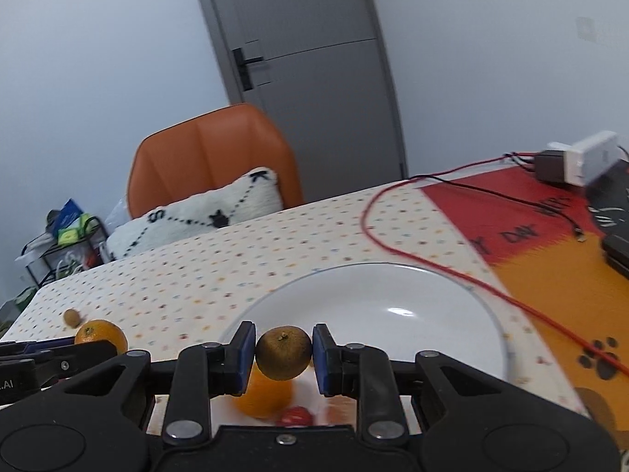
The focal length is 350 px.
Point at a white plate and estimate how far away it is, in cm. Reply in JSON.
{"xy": [398, 309], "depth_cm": 27.1}
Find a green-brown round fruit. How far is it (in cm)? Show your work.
Pixel: (282, 348)
Endpoints: (283, 326), (283, 380)
Size in pixels = 380 - 326 = 54 px
Real size ~ 2.1 cm
Depth = focal length * real size / size in pixels = 350 * 2.1 / 54 = 13.6 cm
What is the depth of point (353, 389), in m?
0.095
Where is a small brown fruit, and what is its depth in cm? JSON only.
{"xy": [72, 317], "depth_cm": 40.4}
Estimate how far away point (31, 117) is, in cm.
159.3
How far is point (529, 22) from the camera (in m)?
0.549
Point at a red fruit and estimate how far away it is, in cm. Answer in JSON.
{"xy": [298, 415], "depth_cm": 19.6}
